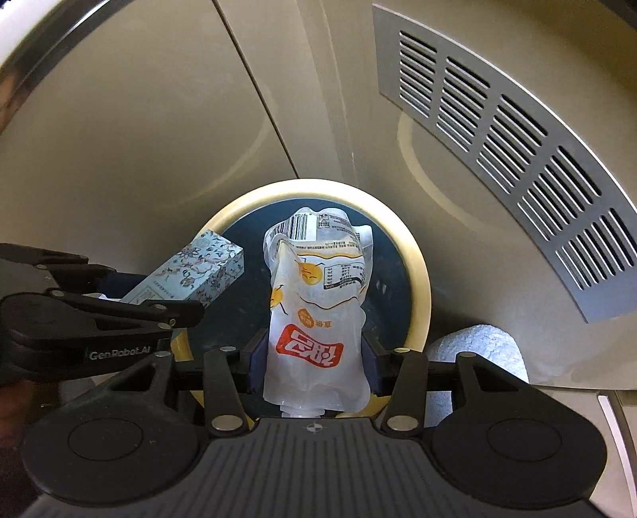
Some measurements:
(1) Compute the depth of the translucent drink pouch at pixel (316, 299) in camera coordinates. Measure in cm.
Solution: Approximately 14.4 centimeters
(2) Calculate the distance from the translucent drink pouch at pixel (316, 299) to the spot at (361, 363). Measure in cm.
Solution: Approximately 3.8 centimeters
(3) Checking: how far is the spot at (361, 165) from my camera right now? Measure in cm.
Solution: Approximately 35.4 centimeters
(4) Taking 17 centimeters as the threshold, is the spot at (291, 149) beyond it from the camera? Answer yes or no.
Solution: Yes
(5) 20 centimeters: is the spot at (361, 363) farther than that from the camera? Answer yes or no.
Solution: No
